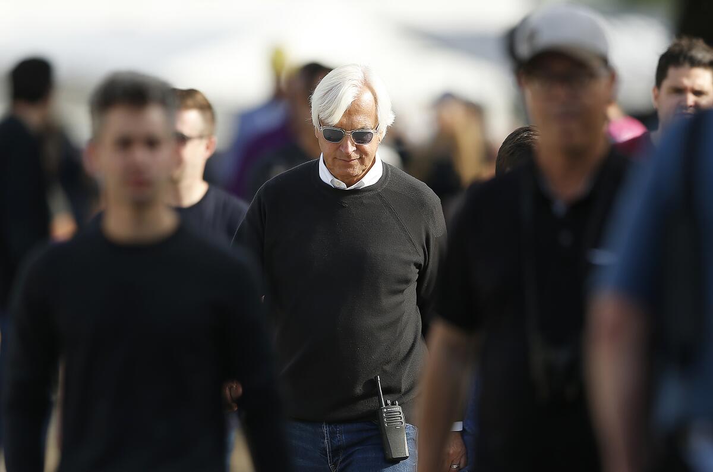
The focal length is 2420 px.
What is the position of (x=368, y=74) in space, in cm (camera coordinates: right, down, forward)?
(5, -70, 1045)

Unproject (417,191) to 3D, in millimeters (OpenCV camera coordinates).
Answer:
(261, -188, 10289)

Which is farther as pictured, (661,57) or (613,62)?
(661,57)

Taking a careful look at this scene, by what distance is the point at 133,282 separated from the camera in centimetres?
668

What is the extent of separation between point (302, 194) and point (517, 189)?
3.48m

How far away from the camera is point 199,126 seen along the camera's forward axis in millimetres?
11906

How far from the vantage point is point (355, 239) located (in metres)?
9.81

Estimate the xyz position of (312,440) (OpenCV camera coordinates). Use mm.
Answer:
(-177, 817, 9687)

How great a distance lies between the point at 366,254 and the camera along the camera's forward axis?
9.76 m

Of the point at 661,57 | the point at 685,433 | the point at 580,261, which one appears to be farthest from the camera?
the point at 661,57

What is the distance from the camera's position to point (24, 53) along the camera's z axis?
3237 centimetres

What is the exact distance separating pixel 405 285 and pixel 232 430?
2.20m

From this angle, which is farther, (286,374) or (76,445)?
(286,374)

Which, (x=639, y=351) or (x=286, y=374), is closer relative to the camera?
(x=639, y=351)

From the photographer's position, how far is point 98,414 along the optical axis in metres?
6.60

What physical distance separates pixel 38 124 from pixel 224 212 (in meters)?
5.45

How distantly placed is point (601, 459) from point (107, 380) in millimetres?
1367

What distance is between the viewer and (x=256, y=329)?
22.5 ft

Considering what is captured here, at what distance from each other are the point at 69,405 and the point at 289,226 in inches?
129

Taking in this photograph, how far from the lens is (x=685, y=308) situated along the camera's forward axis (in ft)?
14.9

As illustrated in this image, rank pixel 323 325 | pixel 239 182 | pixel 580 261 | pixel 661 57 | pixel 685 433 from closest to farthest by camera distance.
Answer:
1. pixel 685 433
2. pixel 580 261
3. pixel 323 325
4. pixel 661 57
5. pixel 239 182

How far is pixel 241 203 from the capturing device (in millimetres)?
11406

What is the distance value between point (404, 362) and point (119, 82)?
3124 mm
